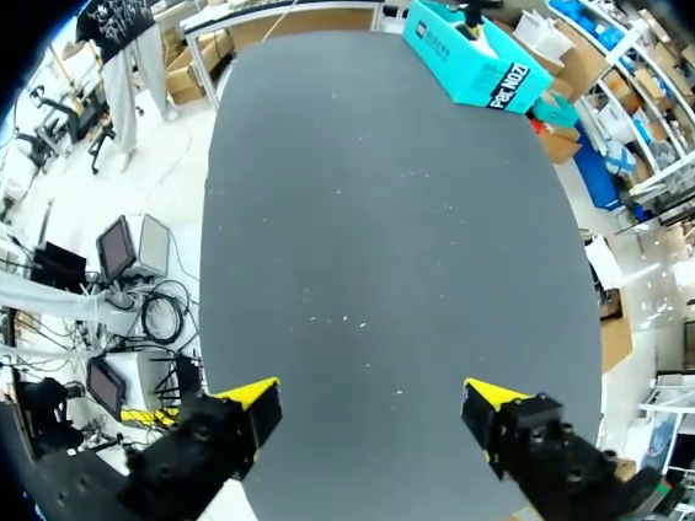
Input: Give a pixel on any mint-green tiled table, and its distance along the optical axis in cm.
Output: not in view
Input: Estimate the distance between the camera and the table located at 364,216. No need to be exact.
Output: about 35 centimetres
